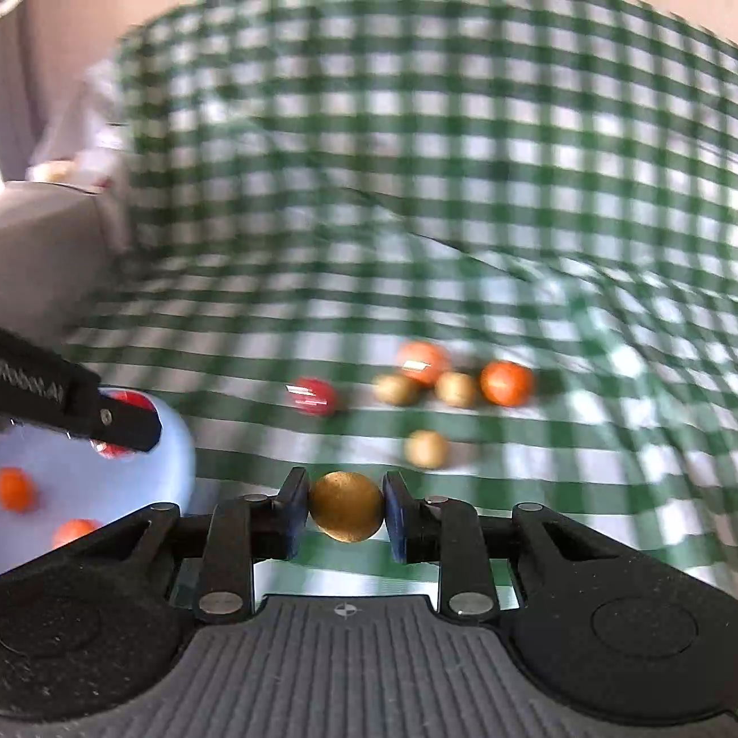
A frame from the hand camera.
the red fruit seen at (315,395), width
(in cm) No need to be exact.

4 cm

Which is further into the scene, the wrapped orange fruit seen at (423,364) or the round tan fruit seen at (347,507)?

The wrapped orange fruit

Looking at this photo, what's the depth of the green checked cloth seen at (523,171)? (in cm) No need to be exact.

46 cm

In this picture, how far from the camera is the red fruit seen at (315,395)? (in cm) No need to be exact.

32 cm

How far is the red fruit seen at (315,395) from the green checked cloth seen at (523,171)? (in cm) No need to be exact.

39 cm

